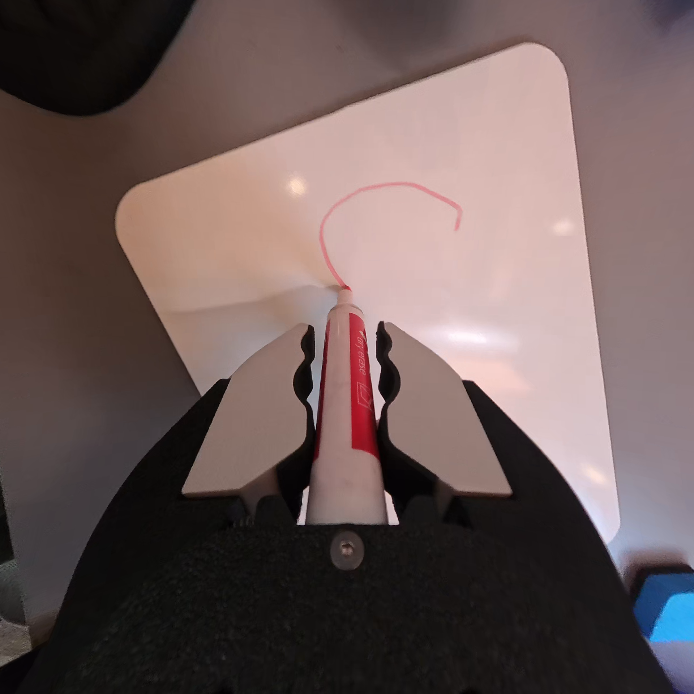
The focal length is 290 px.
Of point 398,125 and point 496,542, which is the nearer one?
point 496,542

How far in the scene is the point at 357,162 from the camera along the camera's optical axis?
0.143m

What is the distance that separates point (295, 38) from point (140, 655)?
7.89 inches

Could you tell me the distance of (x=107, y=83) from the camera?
12.0 cm

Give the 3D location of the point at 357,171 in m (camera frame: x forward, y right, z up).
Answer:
(0.144, 0.005, 0.086)

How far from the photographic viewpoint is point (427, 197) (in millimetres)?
149

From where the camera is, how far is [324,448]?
0.236 ft

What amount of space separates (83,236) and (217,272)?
6.3 centimetres

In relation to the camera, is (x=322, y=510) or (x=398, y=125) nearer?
(x=322, y=510)

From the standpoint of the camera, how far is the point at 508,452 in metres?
0.071

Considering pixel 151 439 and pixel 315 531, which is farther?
pixel 151 439

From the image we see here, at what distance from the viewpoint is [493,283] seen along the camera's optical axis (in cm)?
16.4

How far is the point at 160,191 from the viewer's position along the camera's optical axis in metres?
0.138

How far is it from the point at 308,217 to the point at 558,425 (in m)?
0.201

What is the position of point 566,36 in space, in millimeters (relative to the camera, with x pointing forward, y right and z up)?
(139, 105, 148)

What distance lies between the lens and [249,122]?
13.5cm

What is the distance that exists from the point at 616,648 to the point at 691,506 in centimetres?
29.1

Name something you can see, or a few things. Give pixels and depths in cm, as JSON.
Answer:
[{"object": "red-and-white marker", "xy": [347, 394], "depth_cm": 8.4}]
